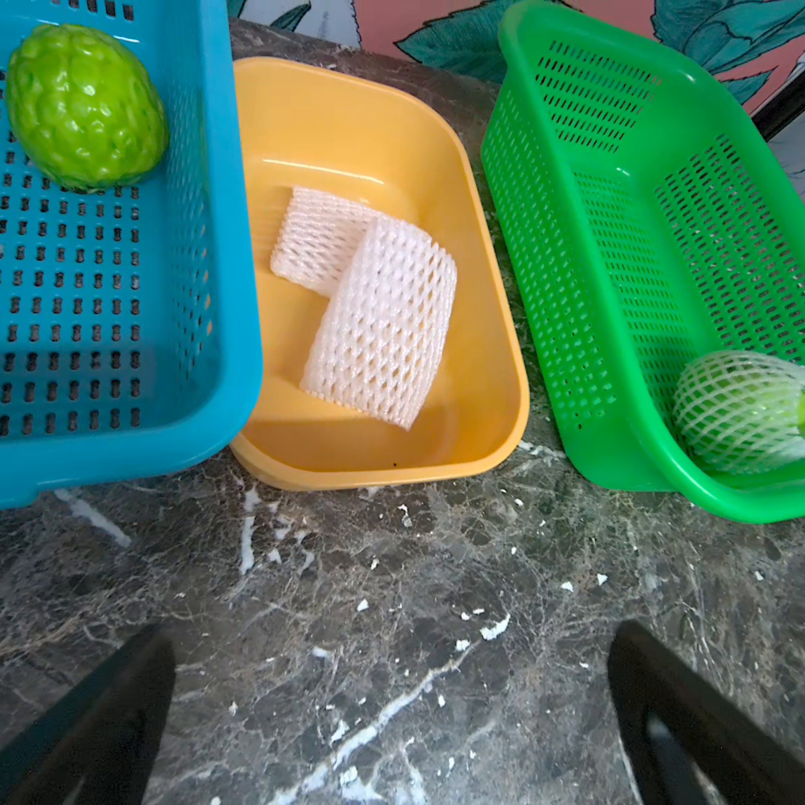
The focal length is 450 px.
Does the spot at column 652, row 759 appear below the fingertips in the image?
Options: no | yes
yes
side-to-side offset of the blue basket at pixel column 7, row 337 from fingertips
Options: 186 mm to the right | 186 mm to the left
186 mm to the left
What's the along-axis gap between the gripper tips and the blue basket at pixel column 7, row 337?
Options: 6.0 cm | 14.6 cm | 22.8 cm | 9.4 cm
14.6 cm
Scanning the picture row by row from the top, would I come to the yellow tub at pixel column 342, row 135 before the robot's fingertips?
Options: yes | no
yes
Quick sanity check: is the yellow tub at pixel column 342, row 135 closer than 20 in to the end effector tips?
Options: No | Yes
Yes
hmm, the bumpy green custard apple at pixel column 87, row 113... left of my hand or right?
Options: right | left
left
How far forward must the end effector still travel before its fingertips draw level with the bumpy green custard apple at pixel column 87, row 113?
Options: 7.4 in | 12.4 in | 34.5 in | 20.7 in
7.4 in
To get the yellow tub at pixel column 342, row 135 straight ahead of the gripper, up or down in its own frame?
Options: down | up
up
